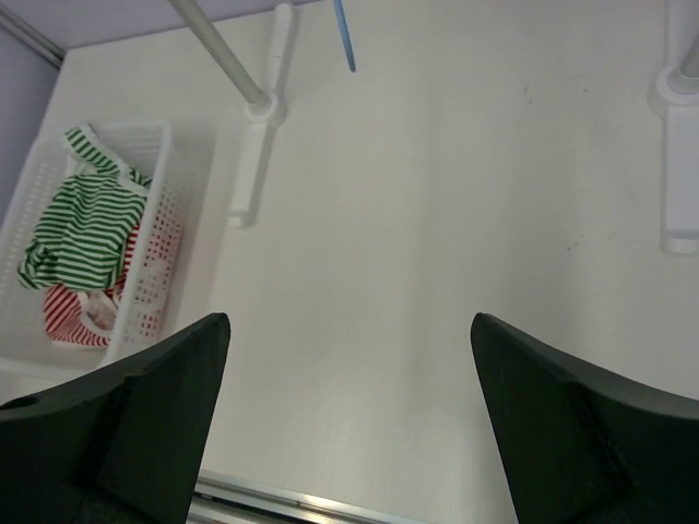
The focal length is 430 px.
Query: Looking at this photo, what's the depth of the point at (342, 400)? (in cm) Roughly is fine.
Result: Estimated at 49 cm.
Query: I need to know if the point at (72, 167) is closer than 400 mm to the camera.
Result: No.
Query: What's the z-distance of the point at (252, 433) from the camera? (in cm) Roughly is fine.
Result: Roughly 51 cm.
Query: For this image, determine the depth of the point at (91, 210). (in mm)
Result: 554 mm from the camera.
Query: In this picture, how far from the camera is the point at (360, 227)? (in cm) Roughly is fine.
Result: About 54 cm.
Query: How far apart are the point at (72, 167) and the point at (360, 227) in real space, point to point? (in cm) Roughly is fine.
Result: Somewhere around 47 cm.
